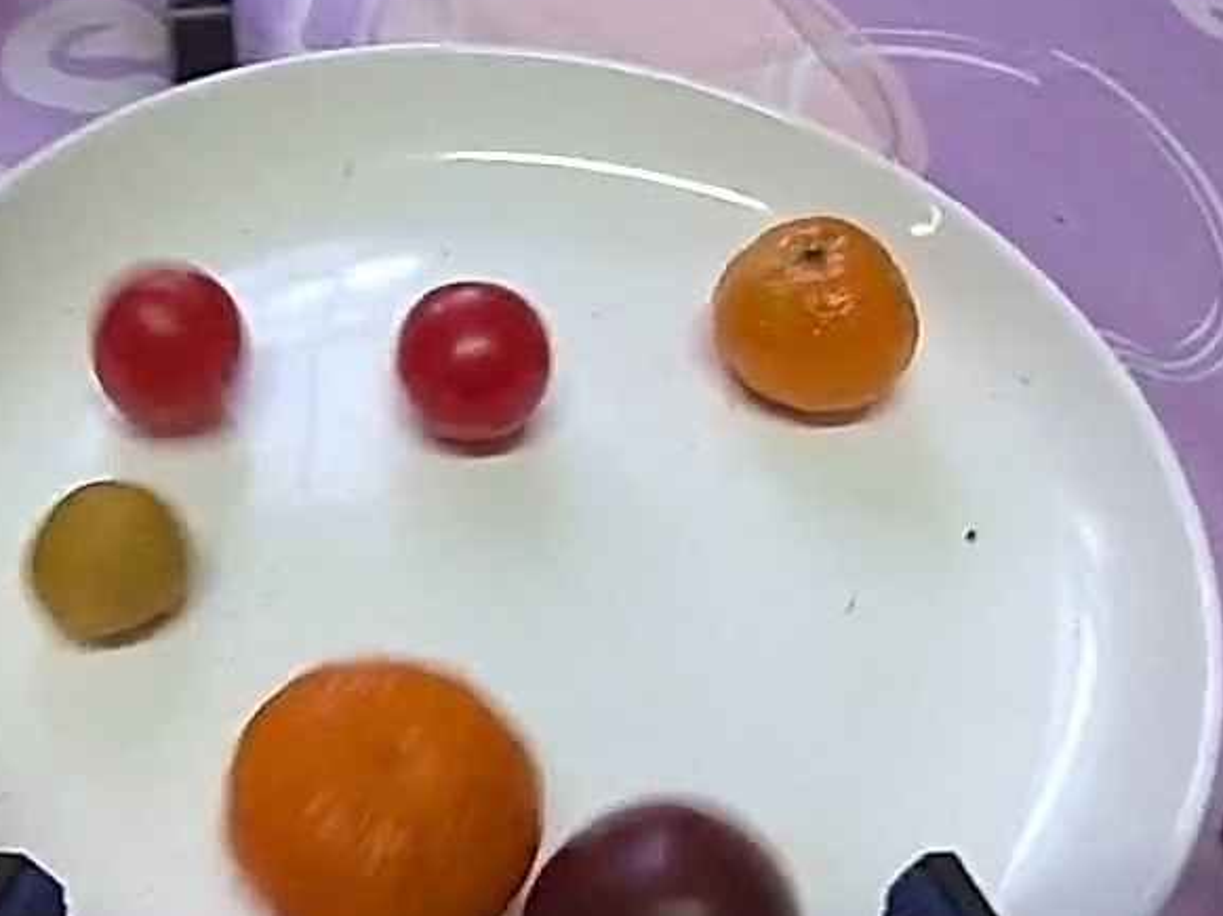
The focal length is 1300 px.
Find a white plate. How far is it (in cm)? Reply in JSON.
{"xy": [1019, 634], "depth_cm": 23.5}
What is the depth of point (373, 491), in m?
0.246
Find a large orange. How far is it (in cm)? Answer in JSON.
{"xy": [382, 807], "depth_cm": 17.0}
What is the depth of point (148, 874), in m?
0.190
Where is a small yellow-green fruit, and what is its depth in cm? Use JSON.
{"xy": [108, 561], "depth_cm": 20.4}
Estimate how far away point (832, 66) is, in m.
0.347
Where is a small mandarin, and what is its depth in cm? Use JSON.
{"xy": [813, 319], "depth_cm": 25.1}
